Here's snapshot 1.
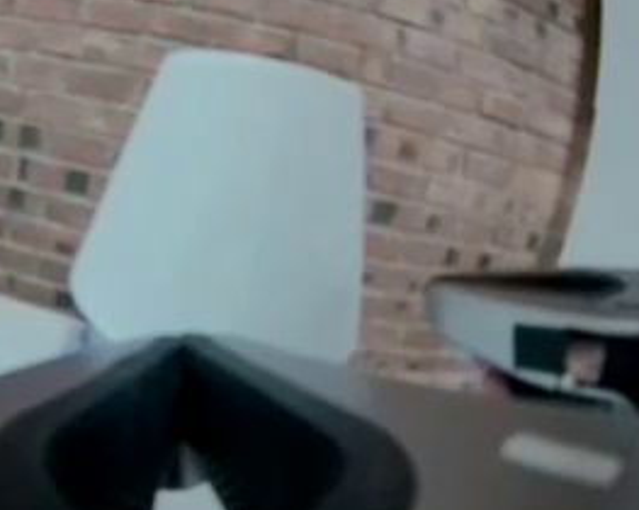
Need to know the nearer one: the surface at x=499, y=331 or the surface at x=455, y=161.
The surface at x=499, y=331.

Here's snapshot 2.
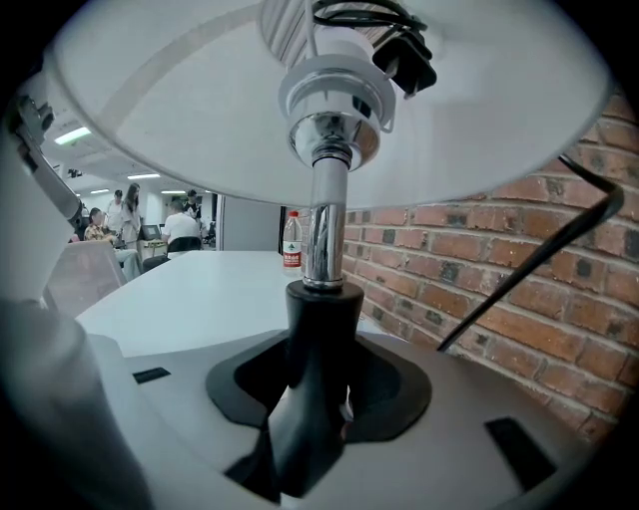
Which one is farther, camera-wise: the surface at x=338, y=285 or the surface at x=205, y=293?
The surface at x=205, y=293.

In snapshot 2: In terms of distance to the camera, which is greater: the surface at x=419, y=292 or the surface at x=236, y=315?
The surface at x=419, y=292.

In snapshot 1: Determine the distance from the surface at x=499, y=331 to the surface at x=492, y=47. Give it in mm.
~680 millimetres.

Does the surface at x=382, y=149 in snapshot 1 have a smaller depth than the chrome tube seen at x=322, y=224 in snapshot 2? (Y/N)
N.

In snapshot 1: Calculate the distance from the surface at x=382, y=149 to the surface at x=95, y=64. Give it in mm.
~504 millimetres.

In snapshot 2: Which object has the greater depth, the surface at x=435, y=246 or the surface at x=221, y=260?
The surface at x=221, y=260.

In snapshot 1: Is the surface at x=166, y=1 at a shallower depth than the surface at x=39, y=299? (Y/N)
Y.

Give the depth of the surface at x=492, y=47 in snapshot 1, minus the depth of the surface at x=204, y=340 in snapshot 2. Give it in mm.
466 millimetres.

